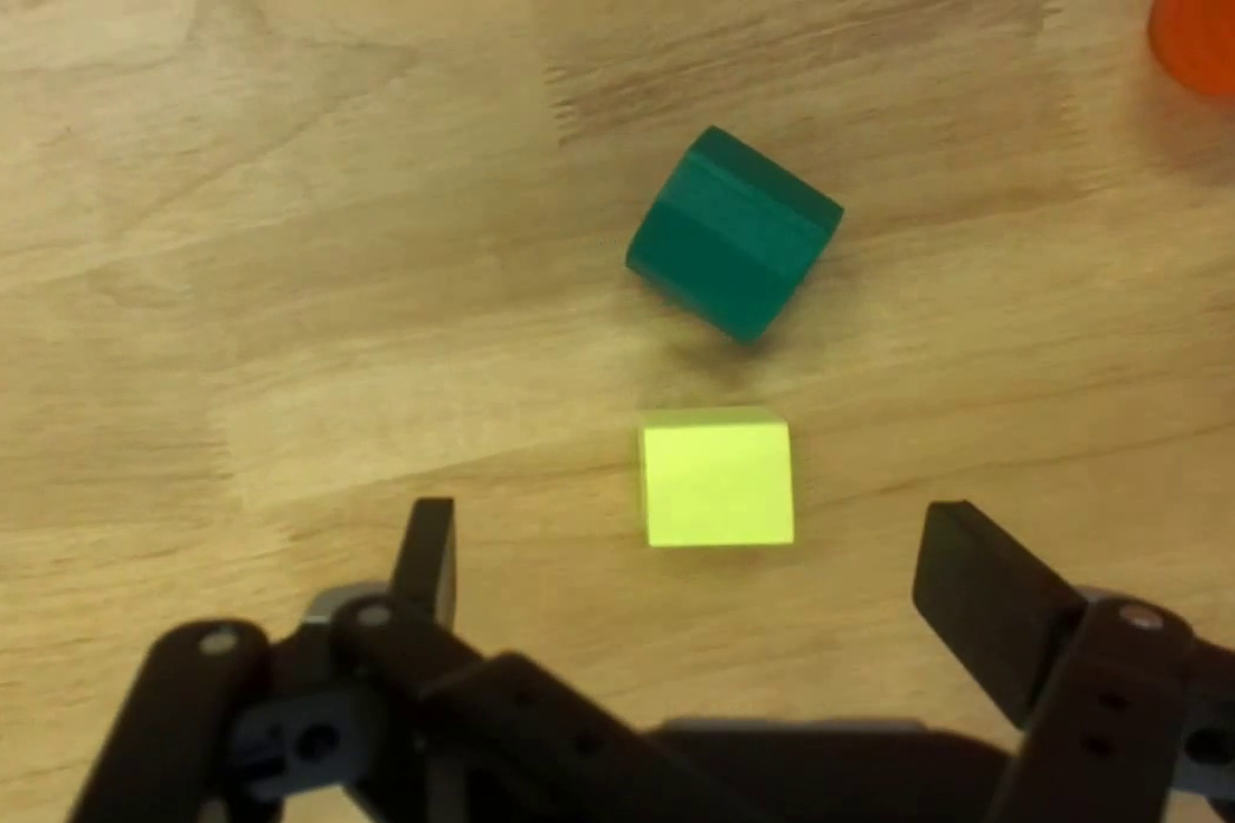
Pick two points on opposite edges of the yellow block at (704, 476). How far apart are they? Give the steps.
Actual size ~ 3.5 cm
Edge pixels: (641, 479), (792, 474)
Size in pixels = sqrt((792 - 641)**2 + (479 - 474)**2) = 151 px
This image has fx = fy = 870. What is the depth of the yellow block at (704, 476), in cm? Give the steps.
Depth = focal length * actual size / size in pixels = 870 * 3.5 / 151 = 20.2 cm
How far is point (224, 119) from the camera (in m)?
0.245
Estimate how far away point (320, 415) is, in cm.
24.2
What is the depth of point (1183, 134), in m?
0.227
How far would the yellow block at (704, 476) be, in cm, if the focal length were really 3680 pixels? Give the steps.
Depth = focal length * actual size / size in pixels = 3680 * 3.5 / 151 = 85.3 cm
